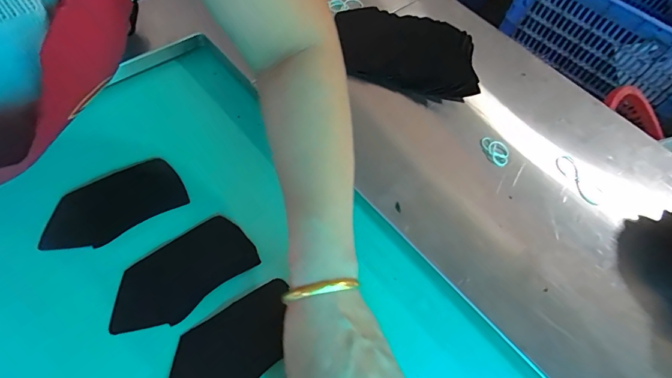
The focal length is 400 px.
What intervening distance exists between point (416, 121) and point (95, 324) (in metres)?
0.38

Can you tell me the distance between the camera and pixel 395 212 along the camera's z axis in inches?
15.61

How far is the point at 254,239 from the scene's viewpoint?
0.39 metres

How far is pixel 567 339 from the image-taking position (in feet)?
1.17

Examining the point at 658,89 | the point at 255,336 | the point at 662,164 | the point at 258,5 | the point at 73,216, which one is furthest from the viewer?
the point at 658,89

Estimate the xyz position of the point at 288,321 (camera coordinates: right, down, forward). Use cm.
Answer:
(-3.7, 10.3, 30.7)

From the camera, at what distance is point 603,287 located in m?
0.39

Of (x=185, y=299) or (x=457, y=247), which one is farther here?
(x=457, y=247)

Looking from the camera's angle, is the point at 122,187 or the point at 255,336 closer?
the point at 255,336

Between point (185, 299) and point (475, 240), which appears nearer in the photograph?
point (185, 299)

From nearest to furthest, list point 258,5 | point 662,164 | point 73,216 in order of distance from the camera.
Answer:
1. point 258,5
2. point 73,216
3. point 662,164

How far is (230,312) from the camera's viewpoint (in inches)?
13.99

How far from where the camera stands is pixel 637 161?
0.48 m

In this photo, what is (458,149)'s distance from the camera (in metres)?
0.45

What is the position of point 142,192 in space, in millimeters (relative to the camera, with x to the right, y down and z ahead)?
(-200, 3, 408)

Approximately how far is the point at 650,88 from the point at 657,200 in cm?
98.0

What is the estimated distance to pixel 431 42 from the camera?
19.86 inches

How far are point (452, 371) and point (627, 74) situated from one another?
127.2 cm

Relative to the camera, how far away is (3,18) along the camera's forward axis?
0.19m

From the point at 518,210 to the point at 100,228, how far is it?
16.76 inches

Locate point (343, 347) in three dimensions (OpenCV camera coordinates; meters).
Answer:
(0.005, 0.113, 0.282)

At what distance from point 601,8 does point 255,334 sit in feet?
4.13

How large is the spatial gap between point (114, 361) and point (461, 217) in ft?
1.13
